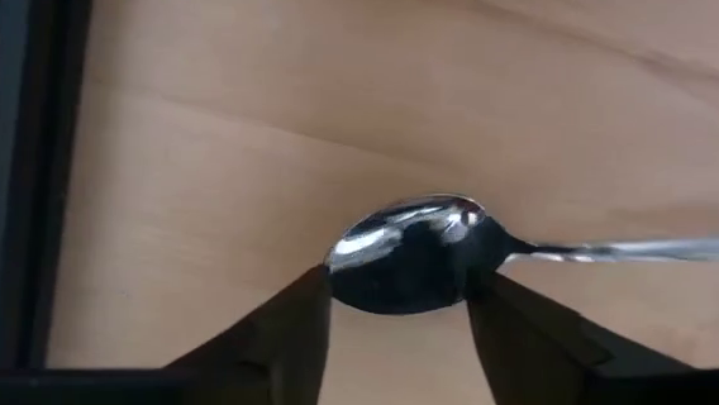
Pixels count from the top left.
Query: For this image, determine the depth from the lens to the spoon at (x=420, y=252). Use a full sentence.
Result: The distance between the lens and the spoon at (x=420, y=252) is 11.1 cm.
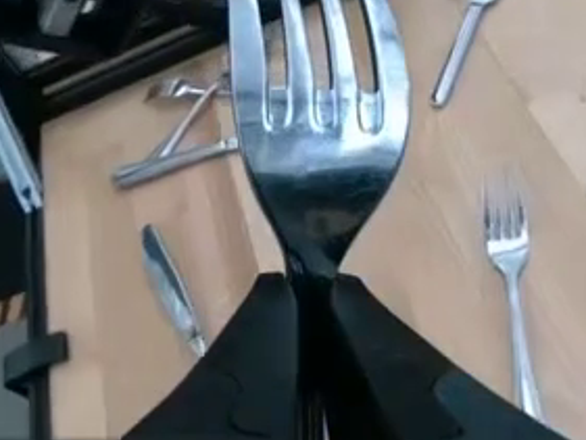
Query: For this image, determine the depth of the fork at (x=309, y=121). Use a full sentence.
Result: The distance between the lens and the fork at (x=309, y=121) is 10.9 cm.
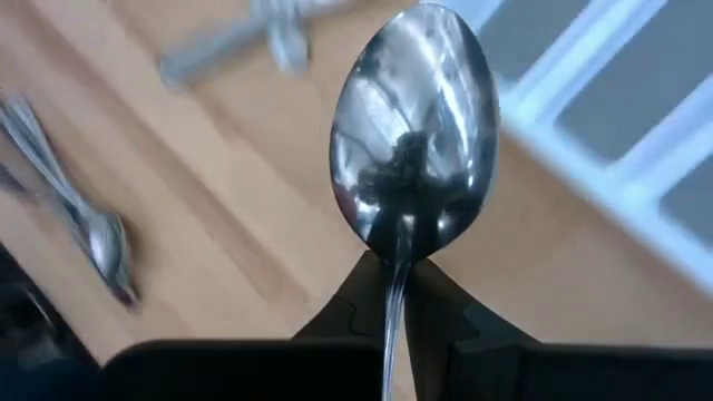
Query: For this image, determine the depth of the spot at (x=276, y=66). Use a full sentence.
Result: The distance between the lens and the spot at (x=276, y=66) is 22.5 cm.
